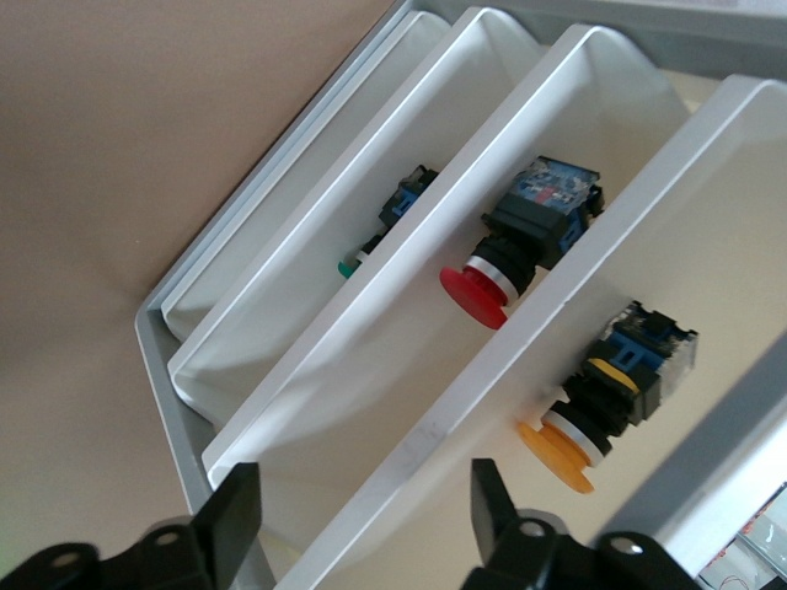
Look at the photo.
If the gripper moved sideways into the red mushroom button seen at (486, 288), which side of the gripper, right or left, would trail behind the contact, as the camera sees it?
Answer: left
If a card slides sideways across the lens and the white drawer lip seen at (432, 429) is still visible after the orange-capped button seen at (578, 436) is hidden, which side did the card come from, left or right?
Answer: right
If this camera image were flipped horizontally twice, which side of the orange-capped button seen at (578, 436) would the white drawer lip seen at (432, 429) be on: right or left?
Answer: left
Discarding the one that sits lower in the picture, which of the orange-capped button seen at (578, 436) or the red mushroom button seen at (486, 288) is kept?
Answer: the red mushroom button
